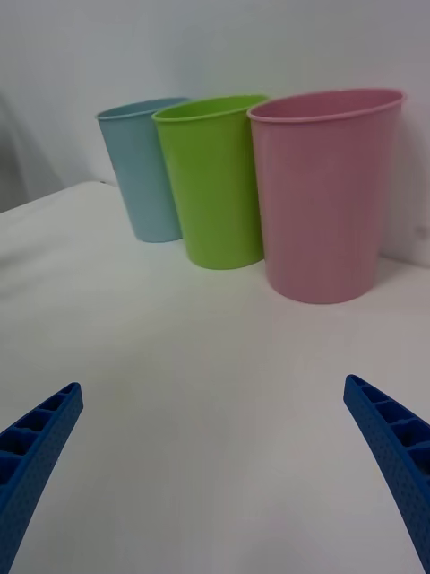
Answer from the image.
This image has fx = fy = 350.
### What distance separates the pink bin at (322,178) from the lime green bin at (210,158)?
About 0.156 metres

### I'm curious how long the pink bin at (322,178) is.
About 0.263 metres

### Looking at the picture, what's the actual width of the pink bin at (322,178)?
About 0.142 metres

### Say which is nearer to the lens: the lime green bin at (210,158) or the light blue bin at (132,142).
The lime green bin

